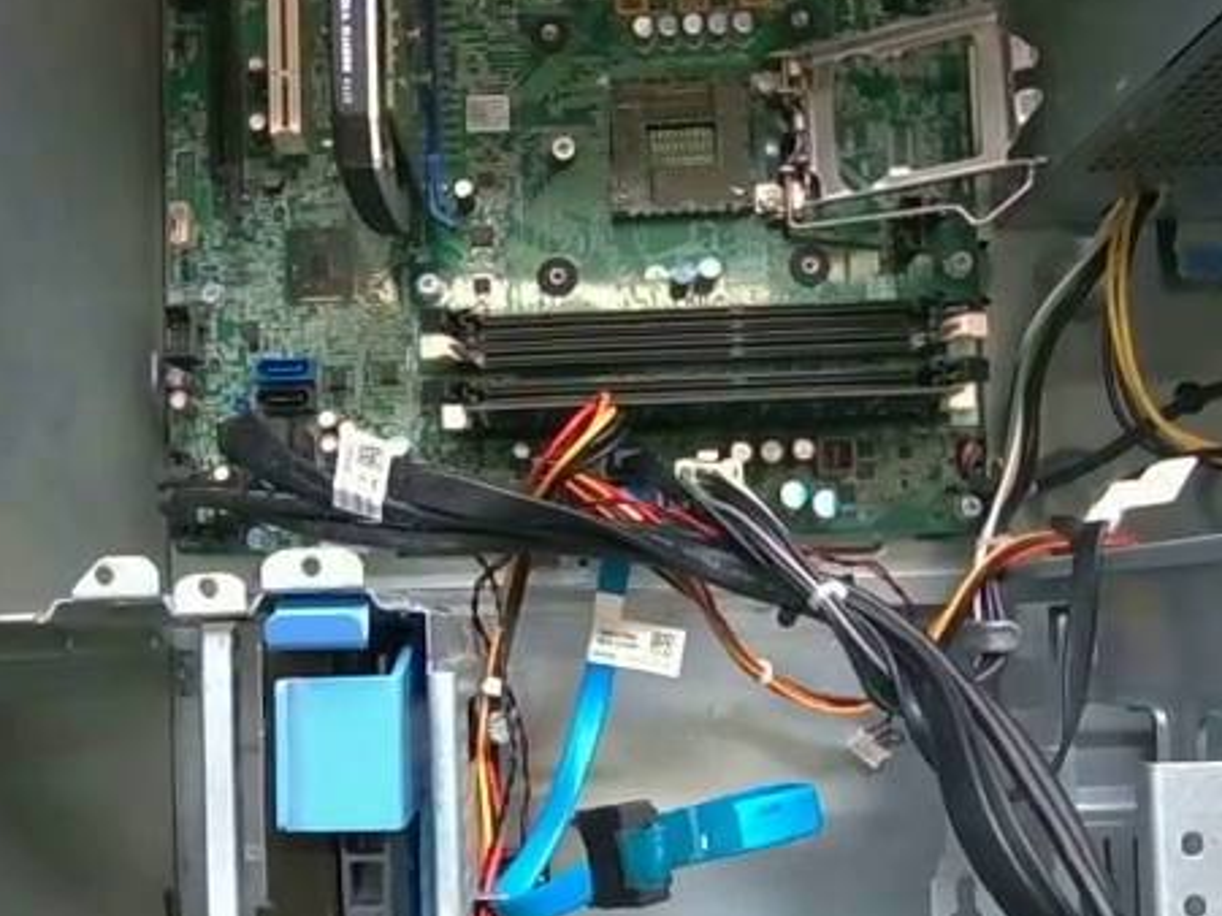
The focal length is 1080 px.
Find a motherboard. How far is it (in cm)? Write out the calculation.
Position in the image: (489, 180)
Edges: (169, 239), (976, 239)
Size in pixels = 976 - 169 = 807 px
True size ~ 24.1 cm
Depth = focal length * true size / size in pixels = 1080 * 24.1 / 807 = 32.3 cm
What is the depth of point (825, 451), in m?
0.311
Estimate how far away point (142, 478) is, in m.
0.305
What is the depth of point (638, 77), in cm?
32.2
